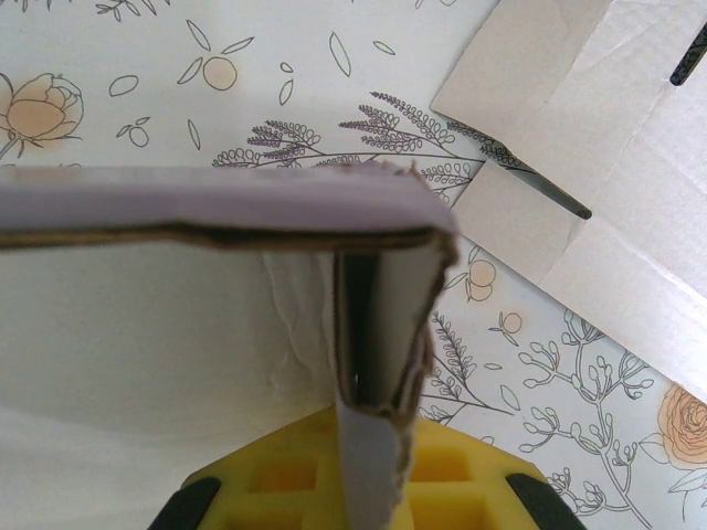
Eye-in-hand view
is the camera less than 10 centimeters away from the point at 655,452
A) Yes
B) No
B
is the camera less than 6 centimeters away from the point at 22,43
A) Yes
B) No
B
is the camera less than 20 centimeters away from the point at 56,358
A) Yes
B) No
A
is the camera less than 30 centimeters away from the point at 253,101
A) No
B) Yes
B
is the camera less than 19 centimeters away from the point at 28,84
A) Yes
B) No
A
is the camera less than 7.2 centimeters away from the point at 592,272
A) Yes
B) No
B
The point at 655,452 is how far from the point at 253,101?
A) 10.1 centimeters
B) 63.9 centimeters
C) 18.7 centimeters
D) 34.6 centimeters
C
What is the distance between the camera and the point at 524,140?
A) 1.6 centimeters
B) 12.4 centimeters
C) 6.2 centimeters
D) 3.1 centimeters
B
